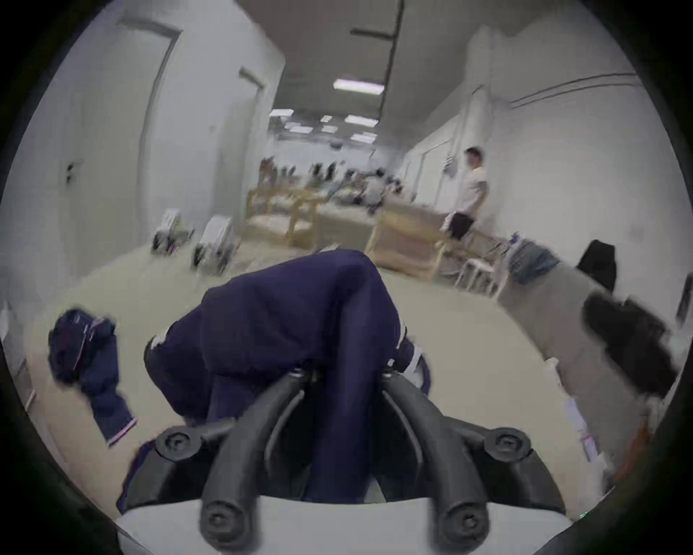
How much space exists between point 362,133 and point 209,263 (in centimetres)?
759.6

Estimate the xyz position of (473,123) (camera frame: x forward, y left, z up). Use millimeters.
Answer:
(2515, -2266, 2772)

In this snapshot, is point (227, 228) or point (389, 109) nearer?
point (227, 228)

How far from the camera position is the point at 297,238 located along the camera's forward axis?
1.436m

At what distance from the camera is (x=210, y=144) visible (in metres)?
1.787

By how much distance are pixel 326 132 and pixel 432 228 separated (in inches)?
283.04

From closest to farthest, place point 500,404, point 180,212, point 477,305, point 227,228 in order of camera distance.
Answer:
point 500,404, point 227,228, point 477,305, point 180,212

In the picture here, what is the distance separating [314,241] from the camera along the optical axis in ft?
5.215

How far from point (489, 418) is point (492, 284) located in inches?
113.00

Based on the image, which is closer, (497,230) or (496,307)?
(496,307)

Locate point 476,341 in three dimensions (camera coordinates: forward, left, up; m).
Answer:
(0.634, -0.476, -0.232)

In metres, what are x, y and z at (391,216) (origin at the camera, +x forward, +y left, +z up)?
(1.234, -0.281, 0.387)

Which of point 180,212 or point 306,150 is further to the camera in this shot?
point 306,150

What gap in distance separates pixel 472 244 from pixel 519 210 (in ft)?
3.179

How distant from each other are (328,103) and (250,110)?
524.4 centimetres

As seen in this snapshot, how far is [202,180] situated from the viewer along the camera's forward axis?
1.916 meters

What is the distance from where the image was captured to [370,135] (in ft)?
20.366

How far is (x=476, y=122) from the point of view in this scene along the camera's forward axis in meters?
2.426

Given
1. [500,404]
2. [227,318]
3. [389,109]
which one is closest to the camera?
[227,318]

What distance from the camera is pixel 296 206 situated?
1236mm

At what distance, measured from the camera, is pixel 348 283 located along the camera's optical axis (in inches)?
4.35

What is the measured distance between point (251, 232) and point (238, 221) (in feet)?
6.691

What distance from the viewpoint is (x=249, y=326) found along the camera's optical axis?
0.330ft
